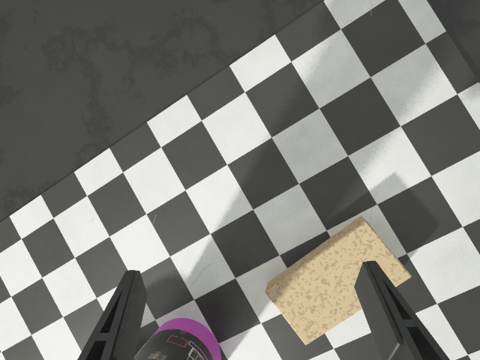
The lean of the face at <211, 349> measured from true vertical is 0 deg.
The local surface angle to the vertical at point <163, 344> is 0 deg.
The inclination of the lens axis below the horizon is 78 deg.
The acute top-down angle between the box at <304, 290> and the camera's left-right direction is 39 deg.
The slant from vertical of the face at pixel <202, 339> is 1 deg.
